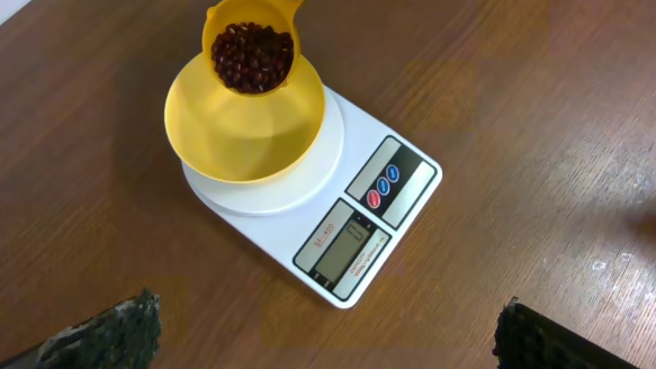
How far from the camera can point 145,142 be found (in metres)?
0.361

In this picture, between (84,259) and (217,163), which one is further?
(84,259)

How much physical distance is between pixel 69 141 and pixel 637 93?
57.0cm

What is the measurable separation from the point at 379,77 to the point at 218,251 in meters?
0.231

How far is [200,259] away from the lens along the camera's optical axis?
1.061 ft

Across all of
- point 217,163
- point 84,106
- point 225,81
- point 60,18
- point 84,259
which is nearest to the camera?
point 225,81

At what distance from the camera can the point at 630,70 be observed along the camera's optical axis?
36.8 centimetres

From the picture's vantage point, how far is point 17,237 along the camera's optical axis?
33.5 centimetres

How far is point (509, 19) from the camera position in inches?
15.41

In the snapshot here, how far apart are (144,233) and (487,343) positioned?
313 mm

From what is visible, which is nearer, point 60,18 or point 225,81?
point 225,81

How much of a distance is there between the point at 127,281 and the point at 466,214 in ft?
1.006

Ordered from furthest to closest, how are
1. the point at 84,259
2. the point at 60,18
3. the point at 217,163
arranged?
the point at 60,18 → the point at 84,259 → the point at 217,163

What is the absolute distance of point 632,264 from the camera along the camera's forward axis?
31.0cm

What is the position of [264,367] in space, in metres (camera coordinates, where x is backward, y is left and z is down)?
(-0.294, 0.051, 0.149)

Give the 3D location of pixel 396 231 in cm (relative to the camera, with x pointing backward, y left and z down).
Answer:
(-31.0, -5.9, 4.0)

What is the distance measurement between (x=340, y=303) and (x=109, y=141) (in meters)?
0.274

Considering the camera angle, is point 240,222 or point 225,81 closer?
point 225,81

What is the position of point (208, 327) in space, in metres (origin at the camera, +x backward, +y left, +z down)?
(-0.305, 0.100, 0.121)

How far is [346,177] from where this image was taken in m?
0.318

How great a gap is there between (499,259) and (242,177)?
0.231m

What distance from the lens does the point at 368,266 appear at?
302mm

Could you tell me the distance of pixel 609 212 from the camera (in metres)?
0.325
